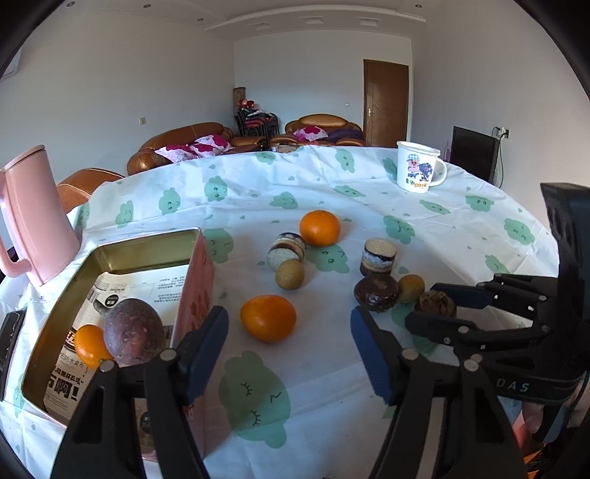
An arm moving in from the image's left side grabs the first object it reaches horizontally. Which is it, the purple passion fruit at 134,331 or the tan round fruit at 290,274? the purple passion fruit
A horizontal scan of the image sees the tan round fruit at 290,274 before the purple passion fruit at 134,331. At which edge, right or left, does the scan finish? left
If one arm comes in from the left edge of the photo and another from the right, which arm is nearer to the pink tin box at 195,291, right or left? left
Suppose a robot drags the pink tin box at 195,291 a little to the right. Relative to the image, is that away from the centre or toward the centre? toward the centre
Under the rule 'ignore the purple passion fruit at 134,331 unless it is the farther of it and the tan round fruit at 290,274 from the lens', is the purple passion fruit at 134,331 ignored? yes
